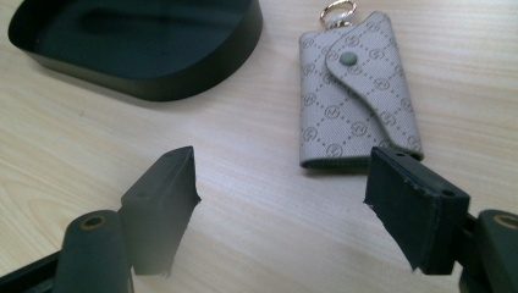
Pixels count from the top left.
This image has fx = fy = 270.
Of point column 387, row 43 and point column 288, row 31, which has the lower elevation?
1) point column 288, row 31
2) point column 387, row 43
1) point column 288, row 31
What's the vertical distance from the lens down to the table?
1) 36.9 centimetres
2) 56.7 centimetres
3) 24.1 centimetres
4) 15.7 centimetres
4) 15.7 centimetres
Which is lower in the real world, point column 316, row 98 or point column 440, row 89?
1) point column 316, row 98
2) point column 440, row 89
2) point column 440, row 89
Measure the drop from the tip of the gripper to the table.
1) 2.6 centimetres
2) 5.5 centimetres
2) 5.5 centimetres
